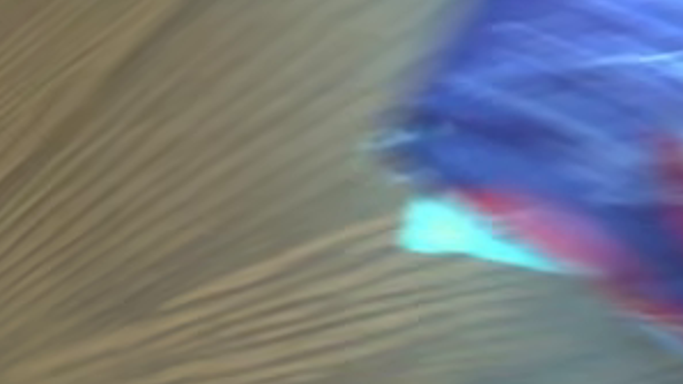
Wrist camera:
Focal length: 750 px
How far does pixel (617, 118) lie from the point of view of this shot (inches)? I'd estimate 9.8 inches.
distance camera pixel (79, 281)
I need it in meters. That's 0.363 meters.
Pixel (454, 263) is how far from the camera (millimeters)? The camera is 294 millimeters from pixel (454, 263).
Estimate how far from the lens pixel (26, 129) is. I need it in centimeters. Its depth is about 35.9 centimeters.
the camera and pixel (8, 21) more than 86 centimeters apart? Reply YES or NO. NO
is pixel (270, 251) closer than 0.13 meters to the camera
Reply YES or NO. NO
